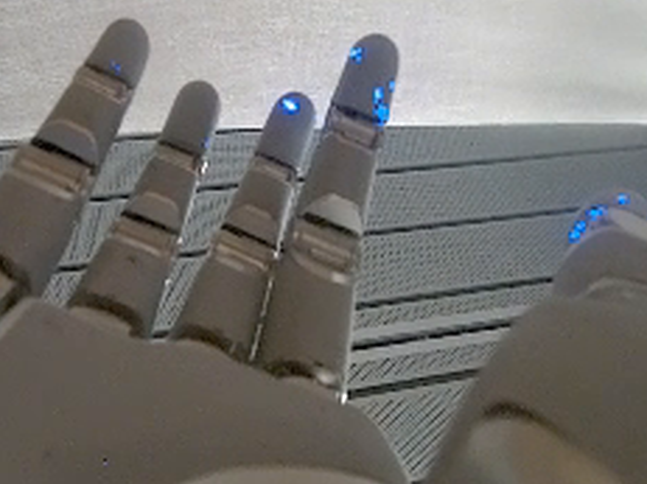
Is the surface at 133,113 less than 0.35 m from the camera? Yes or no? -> No
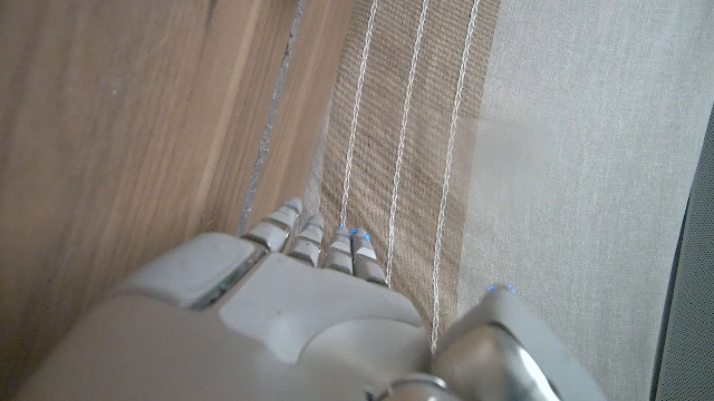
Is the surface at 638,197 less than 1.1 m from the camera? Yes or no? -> Yes
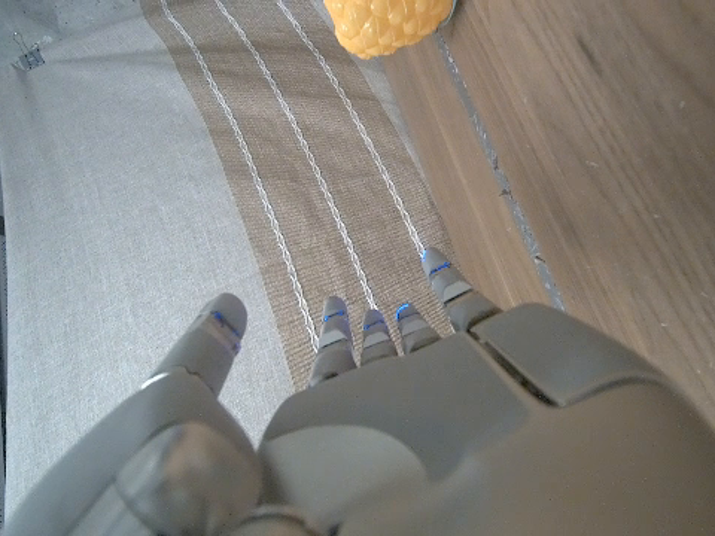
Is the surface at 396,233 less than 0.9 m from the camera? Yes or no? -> Yes
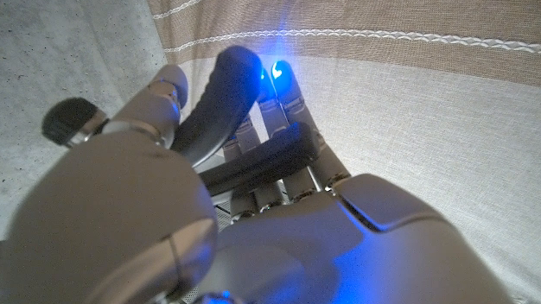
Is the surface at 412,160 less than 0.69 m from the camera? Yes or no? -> Yes
